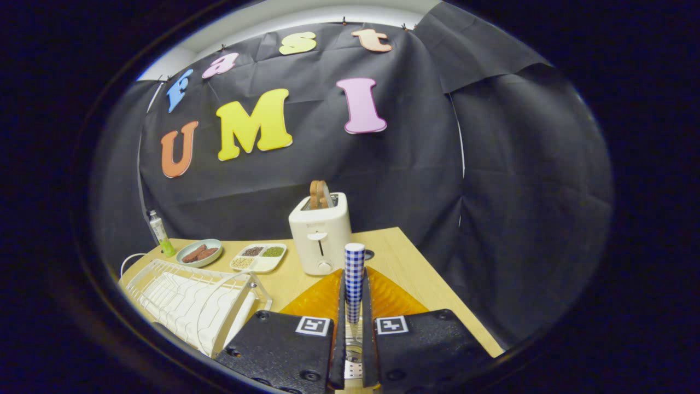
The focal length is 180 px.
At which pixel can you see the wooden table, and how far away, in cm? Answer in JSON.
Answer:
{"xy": [408, 256], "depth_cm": 40.9}

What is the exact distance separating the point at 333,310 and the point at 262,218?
2.020 ft

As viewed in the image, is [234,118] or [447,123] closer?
[234,118]

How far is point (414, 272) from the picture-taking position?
0.34 m

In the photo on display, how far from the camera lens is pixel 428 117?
0.58 meters

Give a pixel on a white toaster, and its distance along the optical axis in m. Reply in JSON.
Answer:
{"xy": [320, 232], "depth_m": 0.310}

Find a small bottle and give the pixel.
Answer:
(160, 232)

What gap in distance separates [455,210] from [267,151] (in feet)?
2.61

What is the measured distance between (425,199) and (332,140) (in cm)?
43.3

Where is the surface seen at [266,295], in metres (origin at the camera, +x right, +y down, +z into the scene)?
(-0.168, 0.205, 0.257)

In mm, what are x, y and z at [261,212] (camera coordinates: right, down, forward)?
(-348, 46, 591)

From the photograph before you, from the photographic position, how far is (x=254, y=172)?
557 mm

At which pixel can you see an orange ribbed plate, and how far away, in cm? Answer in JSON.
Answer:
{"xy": [395, 300], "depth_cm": 8.7}

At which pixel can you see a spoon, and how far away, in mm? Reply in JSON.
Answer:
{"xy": [354, 261], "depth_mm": 108}

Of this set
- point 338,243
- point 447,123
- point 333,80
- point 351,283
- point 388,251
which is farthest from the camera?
point 447,123

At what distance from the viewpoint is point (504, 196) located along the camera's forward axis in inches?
16.69

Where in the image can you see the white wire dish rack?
[180,298]

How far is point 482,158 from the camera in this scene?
19.67 inches

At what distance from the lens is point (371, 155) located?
1.970ft

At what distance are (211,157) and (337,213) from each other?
62.4 centimetres

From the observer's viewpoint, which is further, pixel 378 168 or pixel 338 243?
pixel 378 168

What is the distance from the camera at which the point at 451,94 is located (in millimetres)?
529

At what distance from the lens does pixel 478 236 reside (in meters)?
0.56
